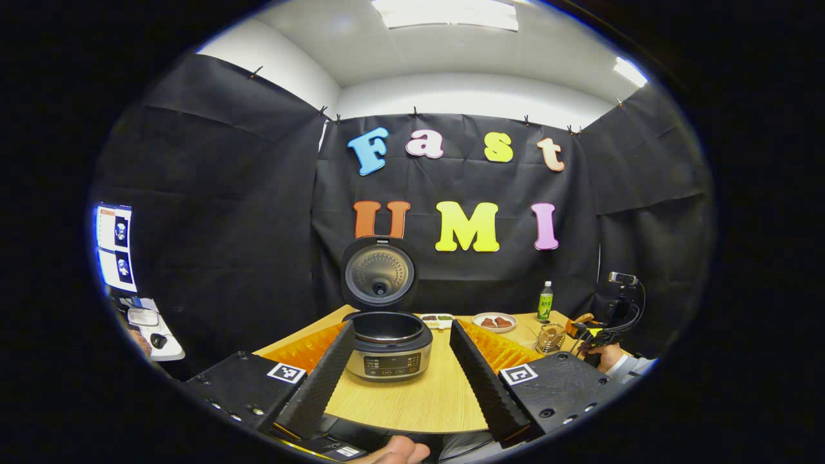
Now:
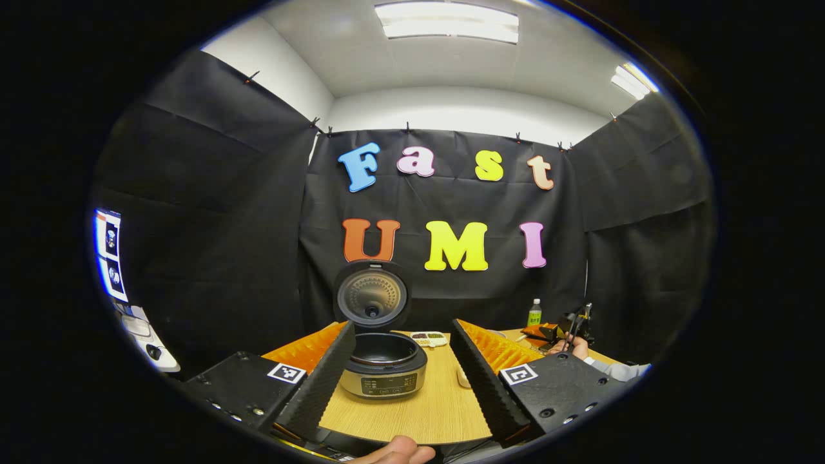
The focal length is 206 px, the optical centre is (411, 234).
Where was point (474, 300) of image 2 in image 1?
[486, 282]
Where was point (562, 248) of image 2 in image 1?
[575, 231]
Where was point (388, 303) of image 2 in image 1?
[396, 280]
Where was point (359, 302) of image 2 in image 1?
[367, 280]
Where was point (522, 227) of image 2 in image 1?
[533, 208]
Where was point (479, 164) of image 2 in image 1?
[488, 146]
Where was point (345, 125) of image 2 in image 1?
[353, 112]
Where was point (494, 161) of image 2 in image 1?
[503, 143]
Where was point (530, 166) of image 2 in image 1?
[540, 148]
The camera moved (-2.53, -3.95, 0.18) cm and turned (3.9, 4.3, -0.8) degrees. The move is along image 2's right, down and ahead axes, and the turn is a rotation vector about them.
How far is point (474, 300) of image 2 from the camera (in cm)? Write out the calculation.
Same point in image 1: (486, 282)
Lens distortion: too large to triangulate
Depth by eye ≈ 99.5 cm
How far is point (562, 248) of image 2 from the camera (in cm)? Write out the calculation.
Same point in image 1: (575, 231)
Lens distortion: too large to triangulate
Depth by eye ≈ 91.7 cm
